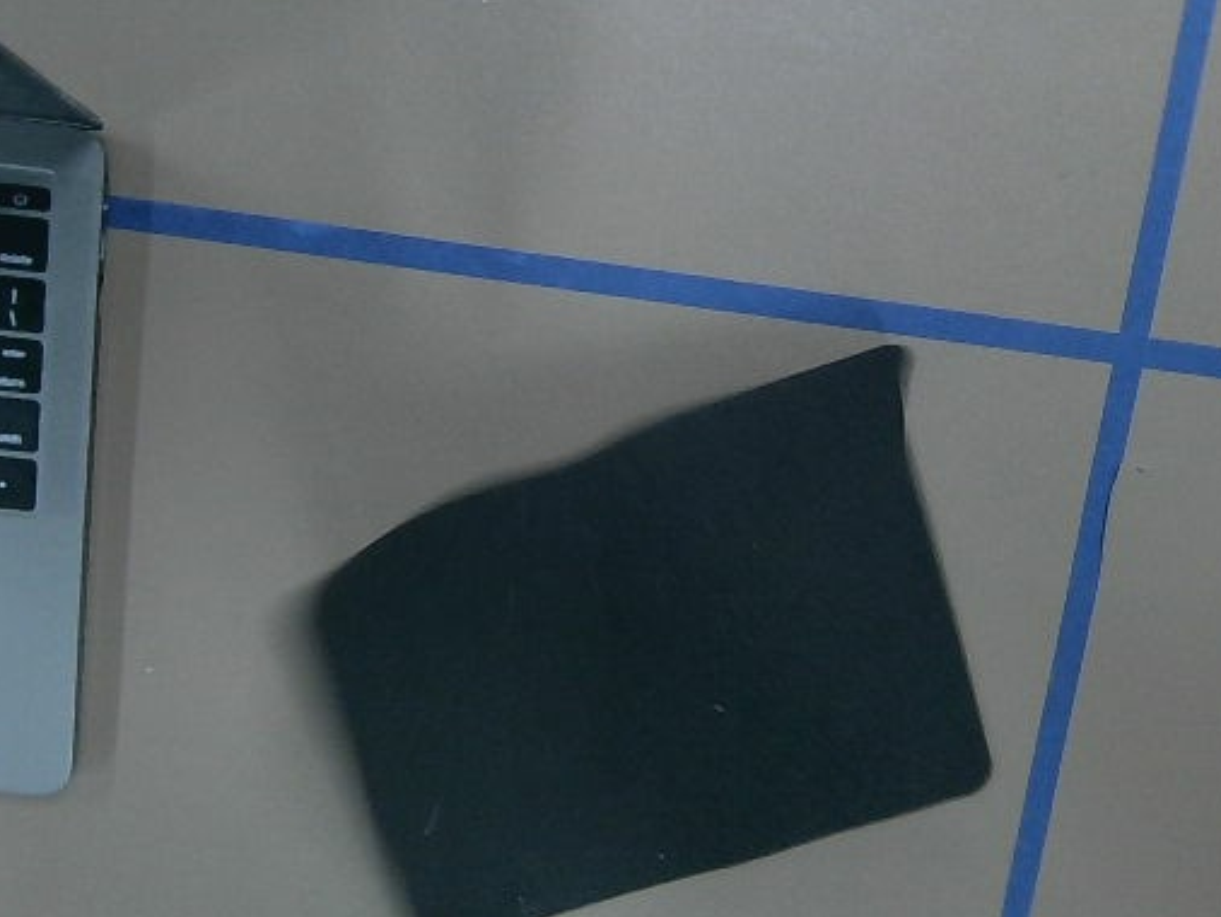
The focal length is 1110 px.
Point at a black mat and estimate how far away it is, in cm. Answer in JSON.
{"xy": [659, 650], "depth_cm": 36.7}
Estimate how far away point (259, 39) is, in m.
0.34
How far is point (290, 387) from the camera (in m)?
0.35
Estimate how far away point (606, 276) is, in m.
0.35
